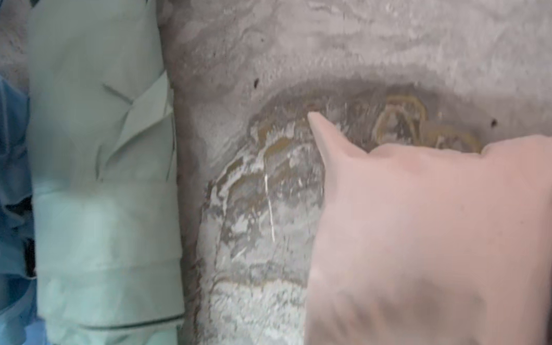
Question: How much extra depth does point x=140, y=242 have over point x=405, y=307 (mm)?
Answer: 54 millimeters

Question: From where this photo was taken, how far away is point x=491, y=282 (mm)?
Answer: 80 millimeters

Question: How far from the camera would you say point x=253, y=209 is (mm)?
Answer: 155 millimeters

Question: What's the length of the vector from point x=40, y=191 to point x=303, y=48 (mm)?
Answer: 117 millimeters

